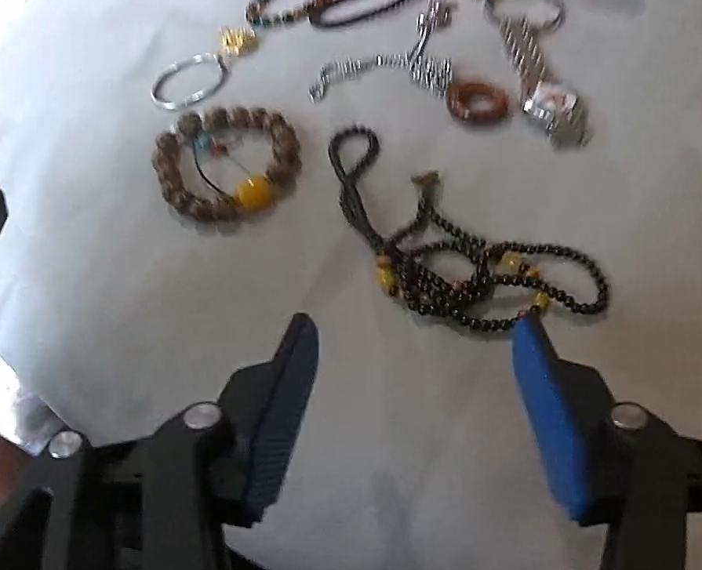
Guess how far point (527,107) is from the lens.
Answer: Roughly 20.4 centimeters.
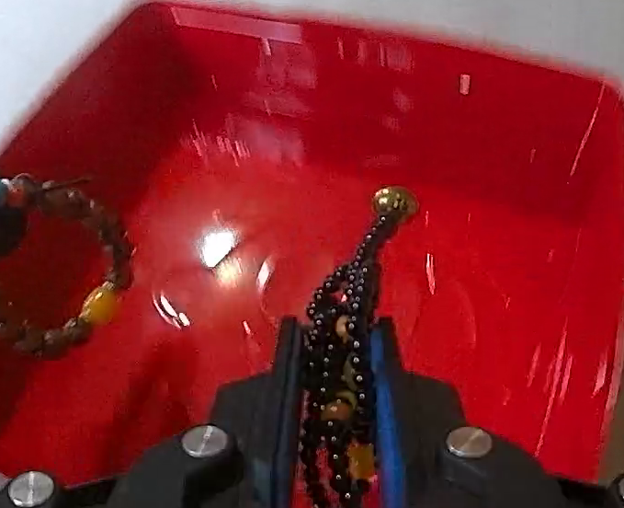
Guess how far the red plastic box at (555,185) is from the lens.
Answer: Roughly 25.5 centimeters.
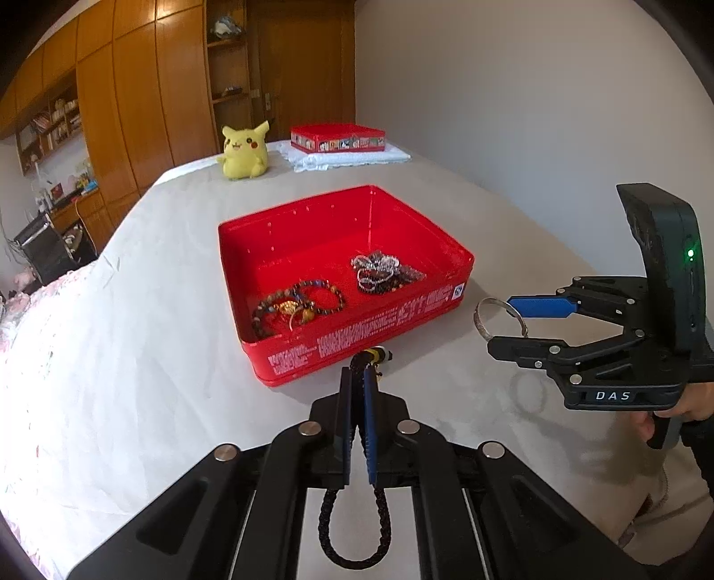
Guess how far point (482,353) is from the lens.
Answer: Roughly 26.5 centimeters.
